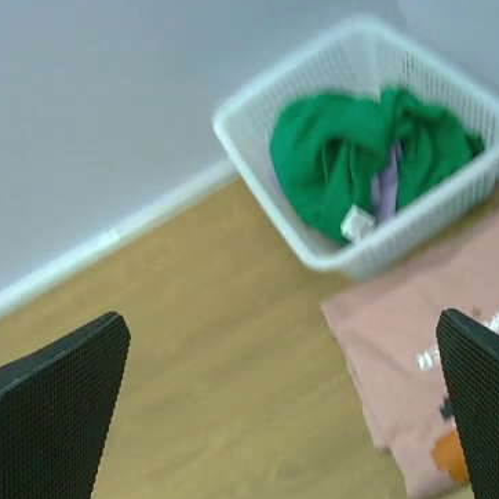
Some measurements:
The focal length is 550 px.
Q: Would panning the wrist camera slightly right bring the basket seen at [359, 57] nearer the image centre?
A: yes
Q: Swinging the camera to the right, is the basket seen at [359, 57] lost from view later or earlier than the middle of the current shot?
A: later
